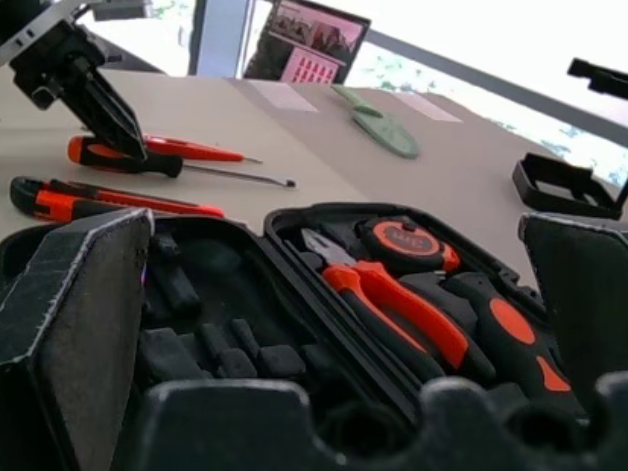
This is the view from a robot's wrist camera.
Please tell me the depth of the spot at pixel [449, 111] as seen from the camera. 94.5 cm
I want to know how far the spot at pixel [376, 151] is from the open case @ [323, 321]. 40.3 cm
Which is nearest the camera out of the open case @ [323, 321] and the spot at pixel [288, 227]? the open case @ [323, 321]
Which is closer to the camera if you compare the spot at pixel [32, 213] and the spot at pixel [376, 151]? the spot at pixel [32, 213]
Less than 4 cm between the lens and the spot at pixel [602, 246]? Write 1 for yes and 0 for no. 0
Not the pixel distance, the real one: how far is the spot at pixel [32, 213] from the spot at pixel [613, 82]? 47.8 cm
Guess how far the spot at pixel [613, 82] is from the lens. 52.5 cm
